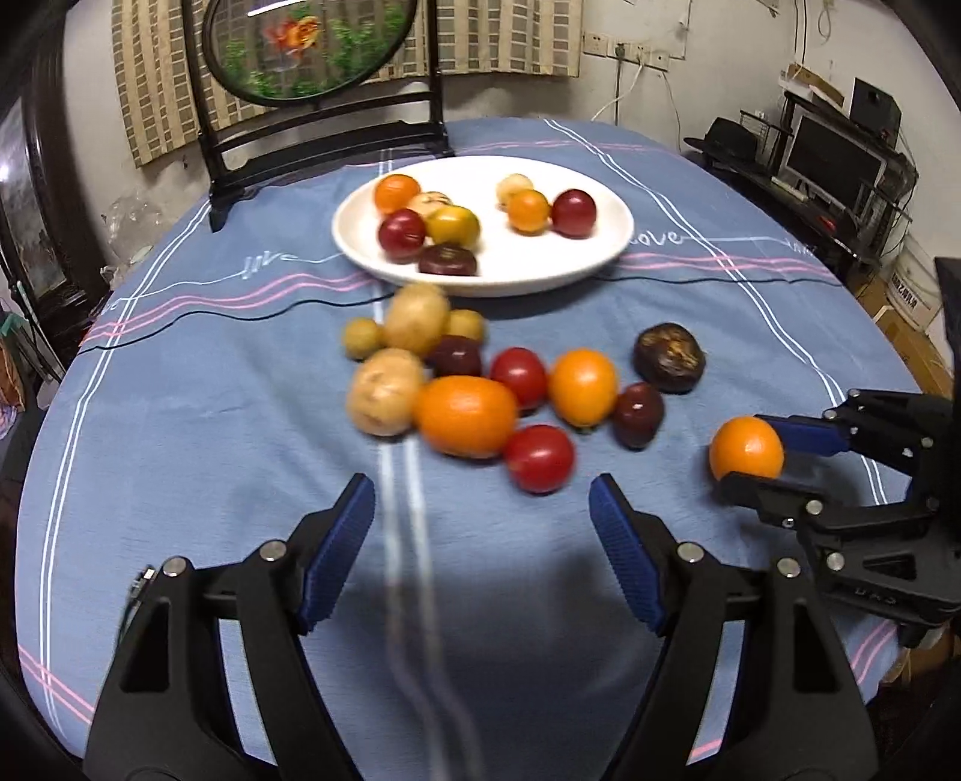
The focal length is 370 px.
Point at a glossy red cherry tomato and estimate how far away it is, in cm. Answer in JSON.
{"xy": [539, 454], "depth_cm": 15.1}
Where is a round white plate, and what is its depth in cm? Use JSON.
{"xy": [515, 264], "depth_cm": 26.9}
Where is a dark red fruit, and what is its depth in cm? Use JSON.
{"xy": [575, 209], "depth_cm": 27.3}
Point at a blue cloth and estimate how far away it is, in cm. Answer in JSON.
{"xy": [482, 644], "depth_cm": 11.7}
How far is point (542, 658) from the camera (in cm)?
11.2
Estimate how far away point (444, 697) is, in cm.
10.1
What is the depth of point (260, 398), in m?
0.188
